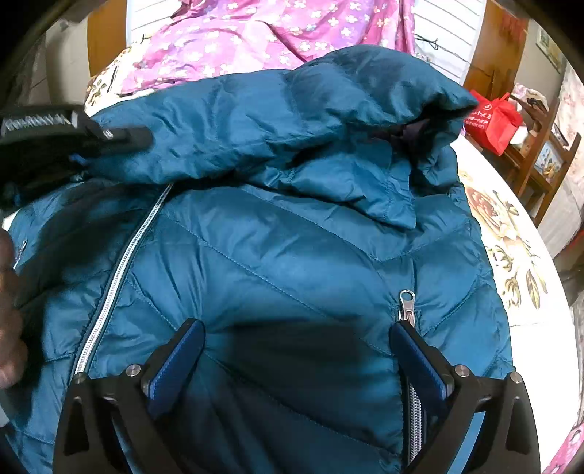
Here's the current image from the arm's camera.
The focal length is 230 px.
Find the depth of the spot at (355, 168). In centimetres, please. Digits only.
14.4

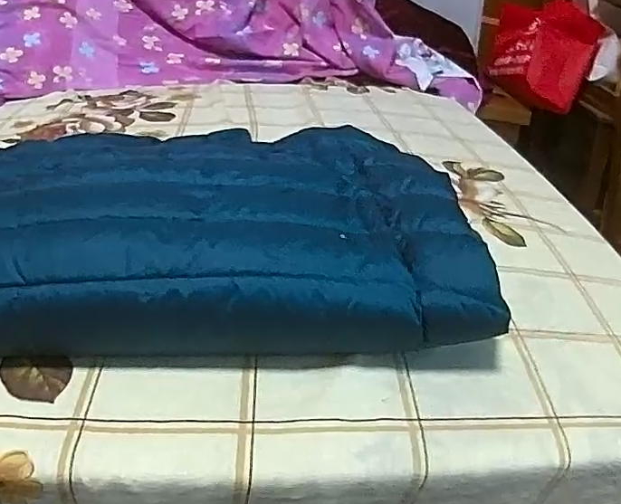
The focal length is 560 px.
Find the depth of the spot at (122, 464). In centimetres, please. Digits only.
30.4

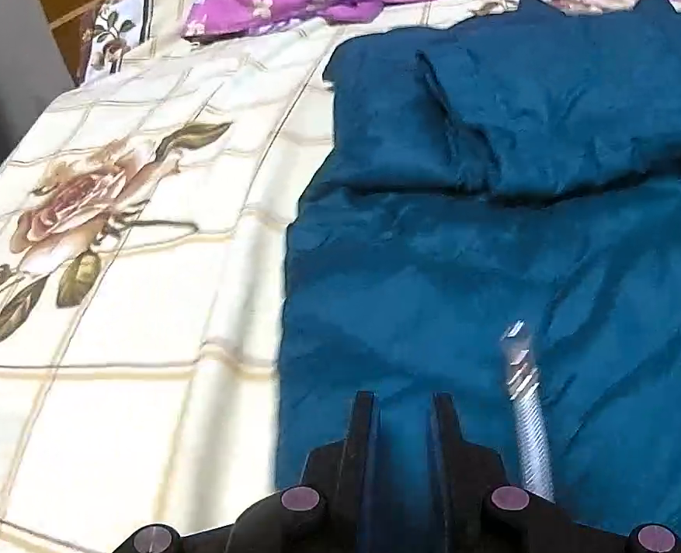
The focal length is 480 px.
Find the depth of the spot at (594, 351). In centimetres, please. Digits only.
14.8

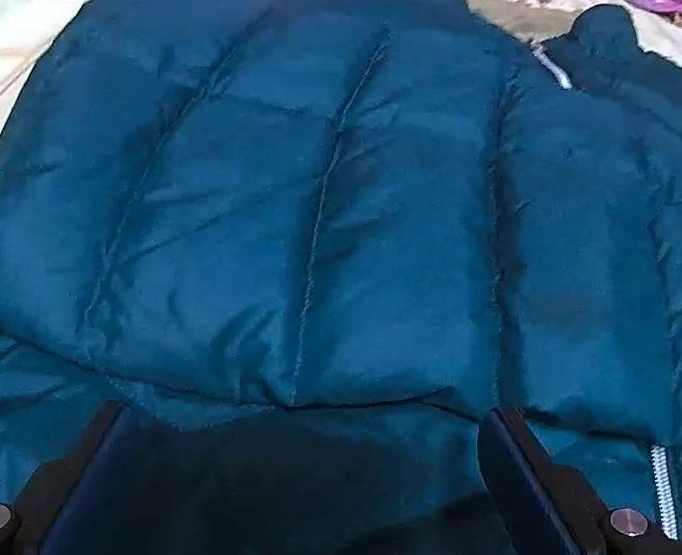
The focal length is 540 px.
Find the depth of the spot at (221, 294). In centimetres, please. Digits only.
15.5

